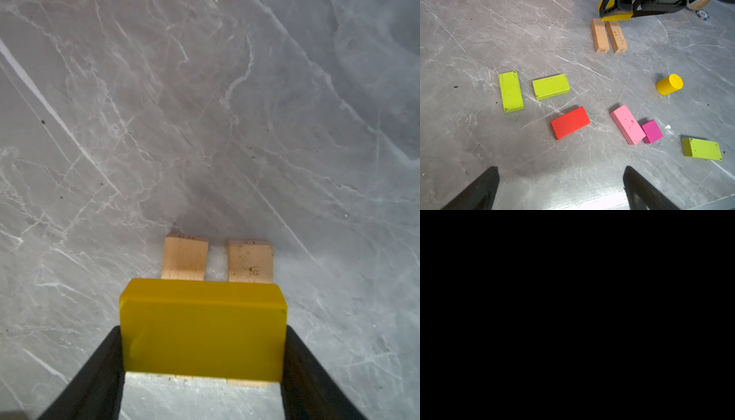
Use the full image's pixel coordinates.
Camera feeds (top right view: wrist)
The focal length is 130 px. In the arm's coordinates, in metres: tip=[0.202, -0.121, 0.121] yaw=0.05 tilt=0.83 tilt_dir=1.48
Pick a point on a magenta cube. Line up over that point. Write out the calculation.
Magenta cube: pixel (652, 131)
Where the gripper would land: (548, 162)
Error right in the image ~ 0.177 m
Error up in the image ~ 0.044 m
Image right, in the arm's axes = (cos(yaw), sin(yaw)) = (cos(0.05), sin(0.05)) = (0.999, 0.050)
Image up, in the arm's axes = (-sin(yaw), cos(yaw)) = (-0.050, 0.999)
Move = error right * image right + error up * image up = 0.177 * (0.999, 0.050) + 0.044 * (-0.050, 0.999) = (0.175, 0.053) m
New position = tip + move = (0.202, -0.121) + (0.175, 0.053) = (0.377, -0.068) m
Length of the move = sqrt(0.175**2 + 0.053**2) = 0.183 m
Already lined up (within 0.02 m)? 0.183 >= 0.02, so no
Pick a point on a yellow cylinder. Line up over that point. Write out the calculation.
Yellow cylinder: pixel (669, 84)
Where the gripper would land: (548, 162)
Error right in the image ~ 0.224 m
Error up in the image ~ 0.125 m
Image right, in the arm's axes = (cos(yaw), sin(yaw)) = (cos(0.05), sin(0.05)) = (0.999, 0.050)
Image up, in the arm's axes = (-sin(yaw), cos(yaw)) = (-0.050, 0.999)
Move = error right * image right + error up * image up = 0.224 * (0.999, 0.050) + 0.125 * (-0.050, 0.999) = (0.218, 0.136) m
New position = tip + move = (0.202, -0.121) + (0.218, 0.136) = (0.420, 0.015) m
Length of the move = sqrt(0.218**2 + 0.136**2) = 0.257 m
Already lined up (within 0.02 m)? 0.257 >= 0.02, so no
